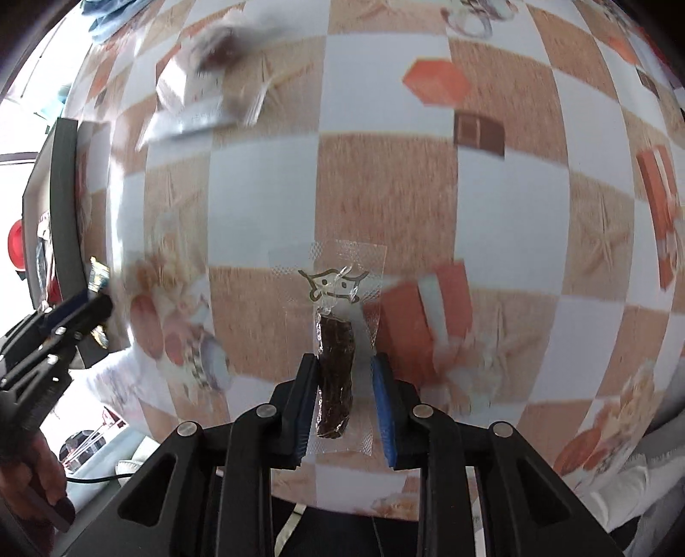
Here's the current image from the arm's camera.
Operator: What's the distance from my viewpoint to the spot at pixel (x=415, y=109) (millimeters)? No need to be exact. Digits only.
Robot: 84
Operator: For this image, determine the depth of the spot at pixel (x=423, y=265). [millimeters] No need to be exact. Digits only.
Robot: 98
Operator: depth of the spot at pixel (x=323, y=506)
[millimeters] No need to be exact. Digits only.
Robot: 148
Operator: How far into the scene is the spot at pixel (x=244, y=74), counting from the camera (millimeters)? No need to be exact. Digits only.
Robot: 91
